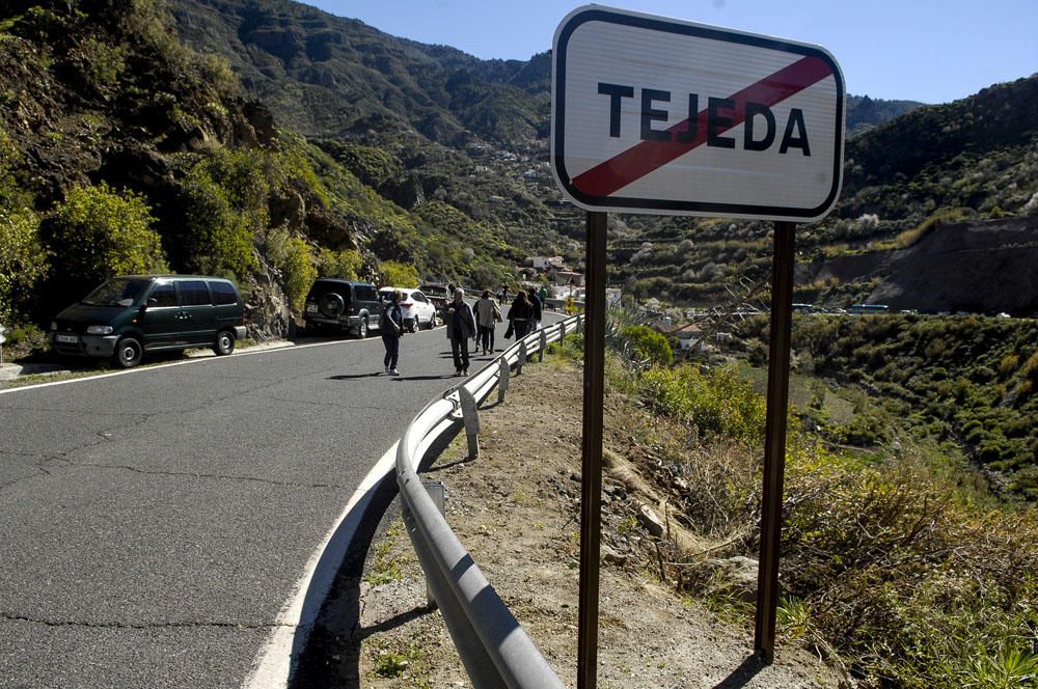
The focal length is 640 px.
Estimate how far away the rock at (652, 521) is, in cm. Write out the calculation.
Opposite edges: (639, 506), (664, 536)
True span ~ 31.7 cm
Apparent span = sqrt((664 - 639)**2 + (536 - 506)**2) = 39 px
Depth = focal length * true span / apparent span = 640 * 31.7 / 39 = 520.2 cm
